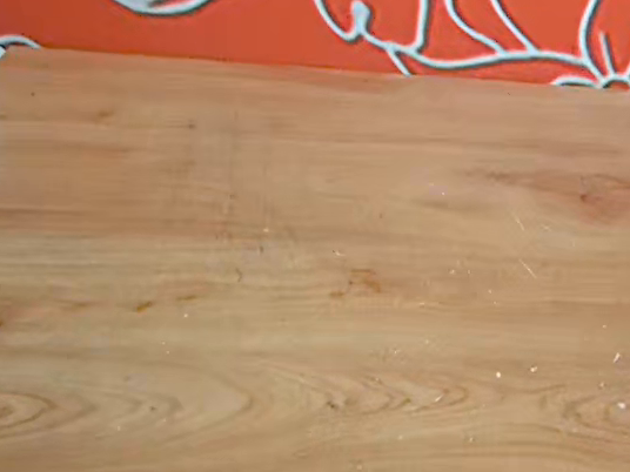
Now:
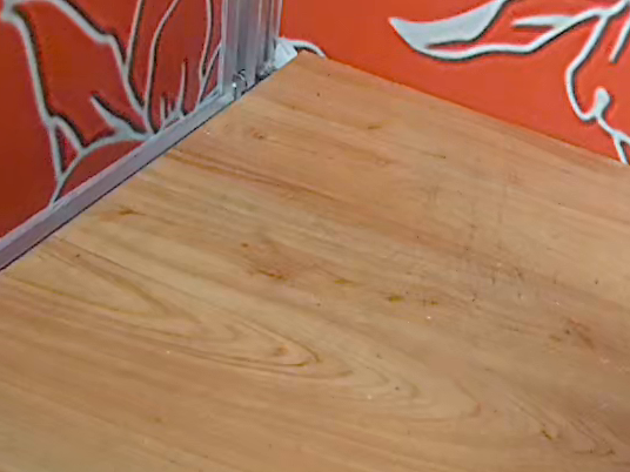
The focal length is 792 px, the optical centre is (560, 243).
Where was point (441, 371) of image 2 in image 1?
[205, 372]
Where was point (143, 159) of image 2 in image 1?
out of view
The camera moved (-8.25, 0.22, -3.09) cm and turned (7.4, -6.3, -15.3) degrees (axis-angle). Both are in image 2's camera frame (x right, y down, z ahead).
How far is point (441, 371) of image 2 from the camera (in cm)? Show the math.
In image 1: (205, 372)
Lens distortion: small, but non-square pixels can throw off triangulation
Depth ≈ 42.5 cm
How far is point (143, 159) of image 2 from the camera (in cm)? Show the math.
In image 1: out of view, so can't triangulate
Depth ≈ 59.8 cm
